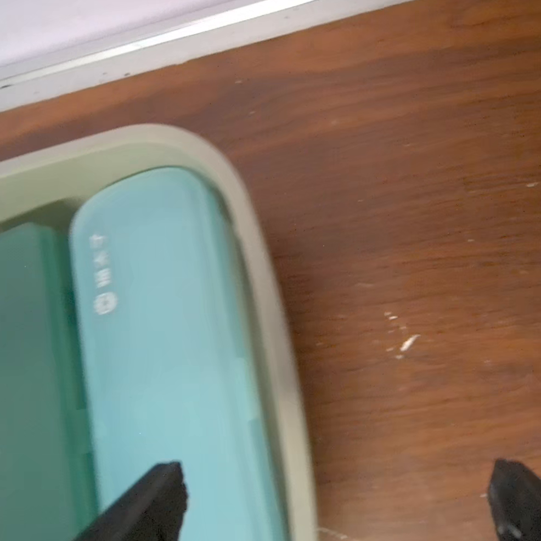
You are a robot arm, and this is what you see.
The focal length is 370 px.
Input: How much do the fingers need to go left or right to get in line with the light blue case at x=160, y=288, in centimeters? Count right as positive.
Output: -7.7
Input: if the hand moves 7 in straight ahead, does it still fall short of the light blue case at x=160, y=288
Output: No.
